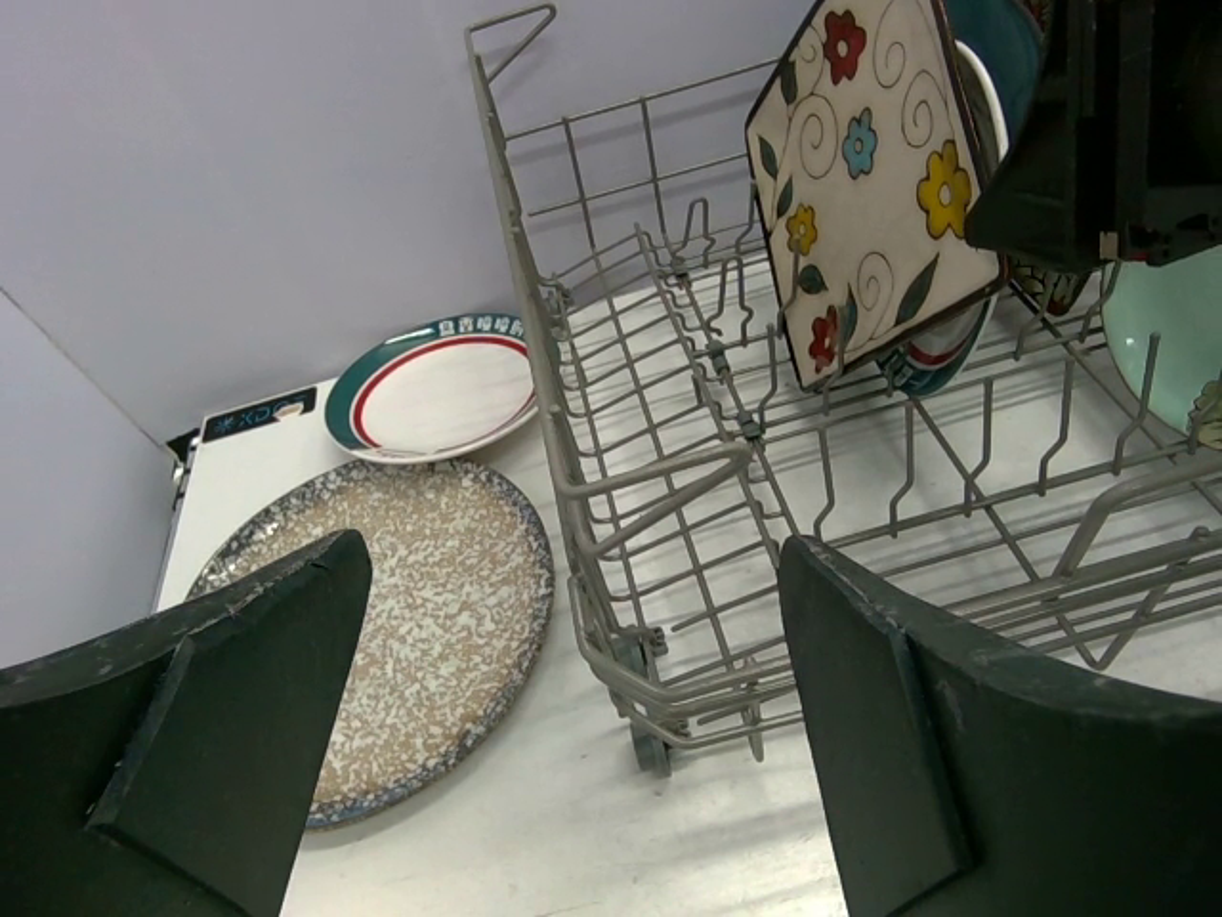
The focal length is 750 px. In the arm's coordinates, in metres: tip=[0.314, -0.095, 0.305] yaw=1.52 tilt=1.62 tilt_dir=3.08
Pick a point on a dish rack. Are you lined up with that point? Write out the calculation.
Dish rack: pixel (1024, 497)
Going straight down, the gripper lands at: (700, 898)
Error right in the picture ~ 0.216 m
Error up in the picture ~ 0.203 m
Picture right, in the arm's axes = (cos(yaw), sin(yaw)) = (cos(1.52), sin(1.52)) = (0.051, 0.999)
Picture up, in the arm's axes = (-sin(yaw), cos(yaw)) = (-0.999, 0.051)
Move = error right * picture right + error up * picture up = 0.216 * (0.051, 0.999) + 0.203 * (-0.999, 0.051) = (-0.192, 0.226) m
New position = tip + move = (0.314, -0.095) + (-0.192, 0.226) = (0.122, 0.131) m
Length of the move = sqrt((-0.192)**2 + 0.226**2) = 0.297 m
Lined up (within 0.02 m)? 0.297 >= 0.02, so no
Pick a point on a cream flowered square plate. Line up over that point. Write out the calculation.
Cream flowered square plate: pixel (863, 151)
Going straight down, the gripper lands at: (700, 898)
Error right in the picture ~ 0.138 m
Error up in the picture ~ 0.329 m
Picture right, in the arm's axes = (cos(yaw), sin(yaw)) = (cos(1.52), sin(1.52)) = (0.051, 0.999)
Picture up, in the arm's axes = (-sin(yaw), cos(yaw)) = (-0.999, 0.051)
Move = error right * picture right + error up * picture up = 0.138 * (0.051, 0.999) + 0.329 * (-0.999, 0.051) = (-0.322, 0.155) m
New position = tip + move = (0.314, -0.095) + (-0.322, 0.155) = (-0.008, 0.060) m
Length of the move = sqrt((-0.322)**2 + 0.155**2) = 0.357 m
Lined up before the move (within 0.02 m)? 0.357 >= 0.02, so no
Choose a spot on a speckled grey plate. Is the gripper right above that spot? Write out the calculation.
Speckled grey plate: pixel (464, 581)
Going straight down, the gripper lands at: (700, 898)
Error right in the picture ~ -0.142 m
Error up in the picture ~ 0.195 m
Picture right, in the arm's axes = (cos(yaw), sin(yaw)) = (cos(1.52), sin(1.52)) = (0.051, 0.999)
Picture up, in the arm's axes = (-sin(yaw), cos(yaw)) = (-0.999, 0.051)
Move = error right * picture right + error up * picture up = -0.142 * (0.051, 0.999) + 0.195 * (-0.999, 0.051) = (-0.202, -0.132) m
New position = tip + move = (0.314, -0.095) + (-0.202, -0.132) = (0.112, -0.227) m
Length of the move = sqrt((-0.202)**2 + (-0.132)**2) = 0.241 m
Lined up (within 0.02 m)? 0.241 >= 0.02, so no
